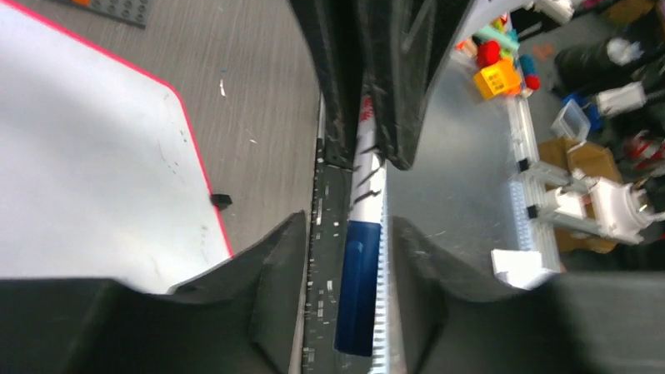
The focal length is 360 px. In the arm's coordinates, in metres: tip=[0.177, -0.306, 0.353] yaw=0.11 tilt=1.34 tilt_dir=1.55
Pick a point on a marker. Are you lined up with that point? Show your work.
Marker: pixel (365, 191)
Spot straight below the gripper: (209, 298)
Offset right in the picture ~ -0.015 m (as if seen from straight overhead; perspective puts the point's pixel right of the landing spot)
Offset up in the picture ~ -0.004 m
Picture right, in the arm's axes = (cos(yaw), sin(yaw)) = (cos(0.11), sin(0.11)) = (0.994, 0.110)
Picture up, in the arm's axes = (-sin(yaw), cos(yaw)) = (-0.110, 0.994)
Move = offset right * picture right + offset up * picture up = -0.015 * (0.994, 0.110) + (-0.004) * (-0.110, 0.994) = (-0.014, -0.006) m
Target = tip + move = (0.177, -0.306) + (-0.014, -0.006) = (0.163, -0.312) m
Distance to move = sqrt((-0.014)**2 + (-0.006)**2) = 0.015 m
Lined up (within 0.02 m)? 0.015 < 0.02, so yes
